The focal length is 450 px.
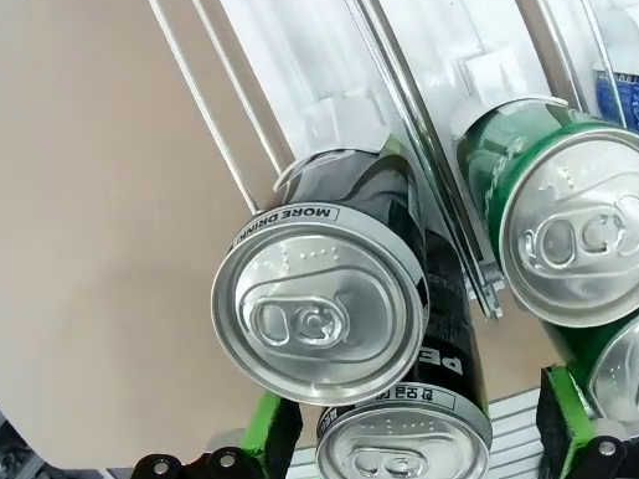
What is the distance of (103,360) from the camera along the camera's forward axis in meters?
0.343

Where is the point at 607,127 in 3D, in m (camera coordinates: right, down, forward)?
(0.065, -0.026, 0.085)

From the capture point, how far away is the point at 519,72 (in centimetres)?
19.4

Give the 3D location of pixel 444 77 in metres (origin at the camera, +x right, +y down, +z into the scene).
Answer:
(0.061, -0.080, 0.206)

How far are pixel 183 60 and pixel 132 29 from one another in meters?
0.042

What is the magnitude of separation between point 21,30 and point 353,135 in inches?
9.87

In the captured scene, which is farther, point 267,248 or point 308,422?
point 308,422

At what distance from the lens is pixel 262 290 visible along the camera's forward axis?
0.110 metres

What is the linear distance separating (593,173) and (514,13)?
5.63 inches

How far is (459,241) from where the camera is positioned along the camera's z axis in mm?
234

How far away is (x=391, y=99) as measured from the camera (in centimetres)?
21.7

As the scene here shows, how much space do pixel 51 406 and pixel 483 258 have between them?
43.9 centimetres

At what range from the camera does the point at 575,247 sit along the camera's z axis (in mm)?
94

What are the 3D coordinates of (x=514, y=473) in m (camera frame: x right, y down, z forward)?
(0.255, 0.313, 0.503)

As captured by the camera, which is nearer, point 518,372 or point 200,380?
point 518,372

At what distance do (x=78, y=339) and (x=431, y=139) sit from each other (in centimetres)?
31.8

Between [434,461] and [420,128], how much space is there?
158mm

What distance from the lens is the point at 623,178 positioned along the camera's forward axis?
0.086m

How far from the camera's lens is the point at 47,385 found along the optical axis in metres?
0.380

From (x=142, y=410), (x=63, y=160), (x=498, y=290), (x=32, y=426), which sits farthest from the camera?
(x=32, y=426)

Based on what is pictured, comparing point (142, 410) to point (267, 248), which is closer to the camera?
point (267, 248)

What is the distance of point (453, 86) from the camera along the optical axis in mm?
207

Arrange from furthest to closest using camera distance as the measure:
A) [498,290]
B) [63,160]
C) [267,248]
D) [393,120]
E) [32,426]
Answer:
1. [32,426]
2. [63,160]
3. [498,290]
4. [393,120]
5. [267,248]
